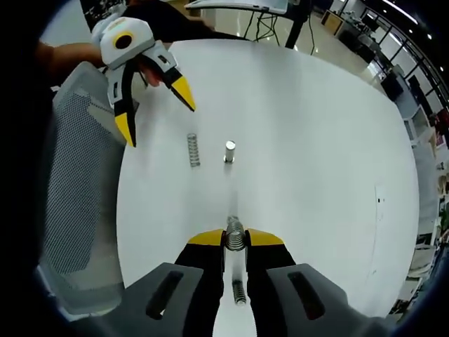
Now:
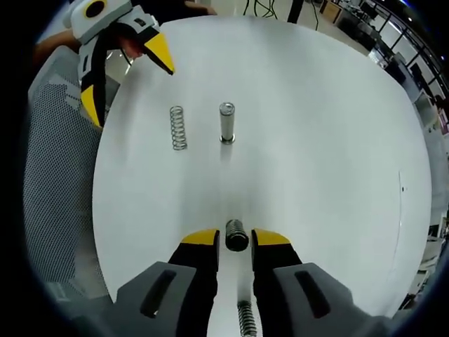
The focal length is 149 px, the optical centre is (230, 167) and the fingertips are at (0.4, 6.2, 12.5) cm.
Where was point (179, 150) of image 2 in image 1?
[194, 166]
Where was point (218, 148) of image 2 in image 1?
[222, 166]
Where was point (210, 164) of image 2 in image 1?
[216, 178]
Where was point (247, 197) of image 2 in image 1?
[242, 204]
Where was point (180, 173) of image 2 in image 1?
[194, 183]
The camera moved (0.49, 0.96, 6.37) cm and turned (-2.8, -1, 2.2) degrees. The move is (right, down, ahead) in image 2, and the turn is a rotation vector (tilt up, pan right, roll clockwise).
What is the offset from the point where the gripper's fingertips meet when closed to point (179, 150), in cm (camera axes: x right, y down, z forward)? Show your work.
Match in image 1: (194, 166)
Lens distortion: small
Without the rotation = (194, 166) rotated by (2.8, 1, -2.2) degrees = (197, 160)
Disparity in x = 197 − 179 = 18 px
Pixels from centre = 197 − 230 = -33 px
Depth = (focal length × move right − pixels from centre × move ahead) / disparity = (149 × 0.49 − (-33) × 6.37) / 18 = (73.01 − (-210.21)) / 18 = 283.22 / 18 = 15.7 cm
Right of the camera = (x − centre x) × depth / focal length = (179 − 230) × 15.7 / 149 = -5.4 cm
Down from the camera = (y − centre y) × depth / focal length = (150 − 167) × 15.7 / 149 = -1.8 cm
Offset = (right, down, depth) − fingertips = (-5.4, -1.8, 15.7) − (0.4, 6.2, 12.5) = (-5.8, -8.0, 3.2) cm
If I closed now, would that point be between the fingertips? no
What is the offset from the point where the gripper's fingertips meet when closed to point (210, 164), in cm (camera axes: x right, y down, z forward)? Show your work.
Match in image 1: (216, 178)
Lens distortion: small
Without the rotation = (216, 178) rotated by (2.8, 1, -2.2) degrees = (219, 171)
Disparity in x = 219 − 210 = 9 px, too small to triangulate
Depth ≈ 15.4 cm
Right of the camera = (x − centre x) × depth / focal length = (210 − 230) × 15.4 / 149 = -2.1 cm
Down from the camera = (y − centre y) × depth / focal length = (164 − 167) × 15.4 / 149 = -0.3 cm
Offset = (right, down, depth) − fingertips = (-2.1, -0.3, 15.4) − (0.4, 6.2, 12.5) = (-2.5, -6.5, 2.9) cm
If I closed now, would that point be between the fingertips? no
